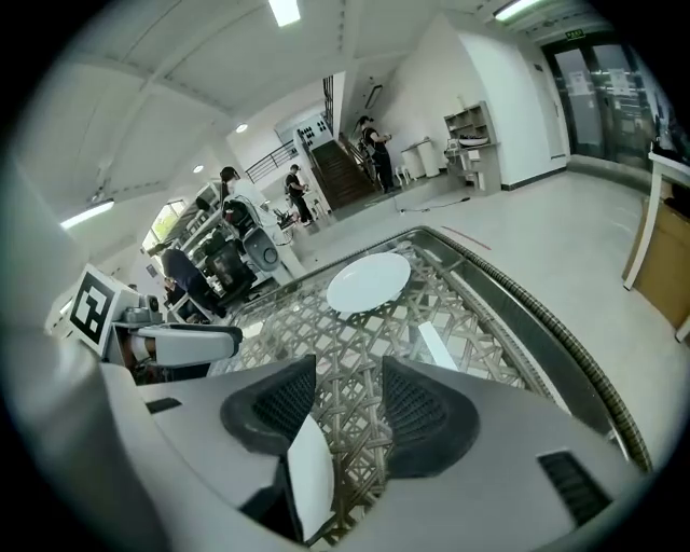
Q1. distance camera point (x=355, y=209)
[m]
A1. The depth is 3.03 m.

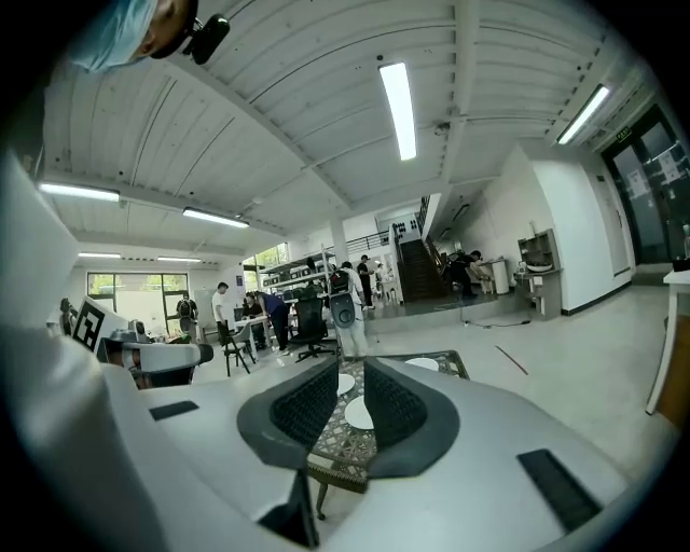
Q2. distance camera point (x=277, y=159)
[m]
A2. The depth is 1.78 m.

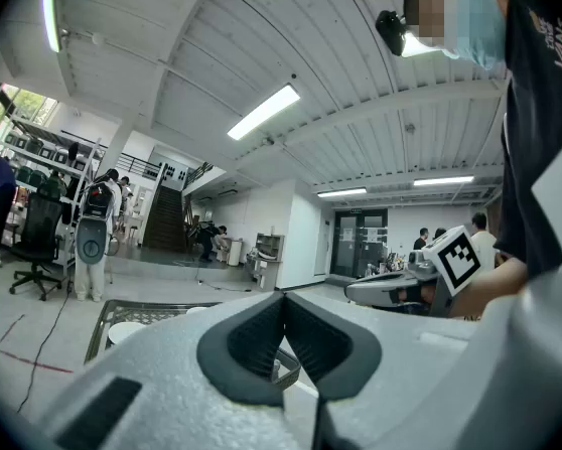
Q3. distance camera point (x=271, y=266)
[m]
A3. The depth is 3.34 m.

